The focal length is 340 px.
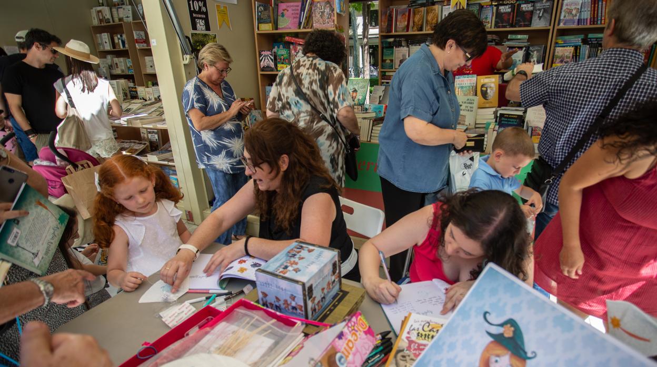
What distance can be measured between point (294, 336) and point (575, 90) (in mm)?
1450

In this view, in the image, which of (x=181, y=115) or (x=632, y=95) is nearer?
(x=632, y=95)

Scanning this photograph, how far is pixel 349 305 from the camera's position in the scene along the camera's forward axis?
944 millimetres

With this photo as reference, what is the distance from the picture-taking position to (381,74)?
4.35 m

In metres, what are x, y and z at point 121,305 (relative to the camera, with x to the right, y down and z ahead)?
(-0.67, 0.40, 1.10)

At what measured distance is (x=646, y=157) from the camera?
97cm

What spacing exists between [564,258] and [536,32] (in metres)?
3.42

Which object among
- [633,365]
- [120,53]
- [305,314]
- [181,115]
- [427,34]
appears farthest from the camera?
[120,53]

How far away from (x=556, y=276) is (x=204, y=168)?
106 inches

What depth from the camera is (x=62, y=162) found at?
2.45 m

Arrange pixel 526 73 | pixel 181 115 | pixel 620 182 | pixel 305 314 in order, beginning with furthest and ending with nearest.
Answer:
pixel 181 115
pixel 526 73
pixel 620 182
pixel 305 314

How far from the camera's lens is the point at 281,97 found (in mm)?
2271

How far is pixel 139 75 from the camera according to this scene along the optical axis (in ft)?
18.5

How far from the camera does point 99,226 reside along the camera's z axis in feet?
4.72

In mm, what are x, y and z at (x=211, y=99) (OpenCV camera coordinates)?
(-836, -603, 2426)

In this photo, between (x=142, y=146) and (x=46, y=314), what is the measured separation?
8.82 ft

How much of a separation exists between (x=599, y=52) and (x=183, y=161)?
4206mm

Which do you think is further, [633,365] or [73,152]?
[73,152]

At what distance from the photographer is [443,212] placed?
1.14m

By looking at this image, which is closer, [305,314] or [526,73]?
[305,314]

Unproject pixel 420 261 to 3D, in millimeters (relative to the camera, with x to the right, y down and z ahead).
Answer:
(342, 290, 1260)

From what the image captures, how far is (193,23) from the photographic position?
9.10ft

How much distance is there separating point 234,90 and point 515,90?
2.40m
